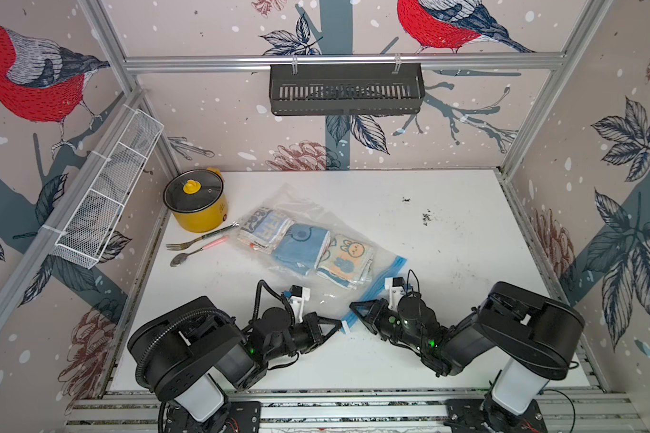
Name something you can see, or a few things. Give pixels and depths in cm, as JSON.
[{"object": "green handled fork", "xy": [170, 245], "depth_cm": 103.4}, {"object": "glass lid yellow knob", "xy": [187, 191], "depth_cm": 100.4}, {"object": "pink handled spoon", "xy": [179, 259], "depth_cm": 101.4}, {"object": "yellow electric pot", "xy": [196, 197], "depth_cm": 109.0}, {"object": "black hanging wire basket", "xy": [297, 89], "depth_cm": 95.0}]
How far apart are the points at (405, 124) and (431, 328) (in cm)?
68.2
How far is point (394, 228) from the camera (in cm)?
108.4
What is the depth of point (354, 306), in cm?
86.1
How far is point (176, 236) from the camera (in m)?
1.057
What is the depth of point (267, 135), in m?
1.172
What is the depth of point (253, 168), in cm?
126.6
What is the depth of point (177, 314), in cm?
50.3
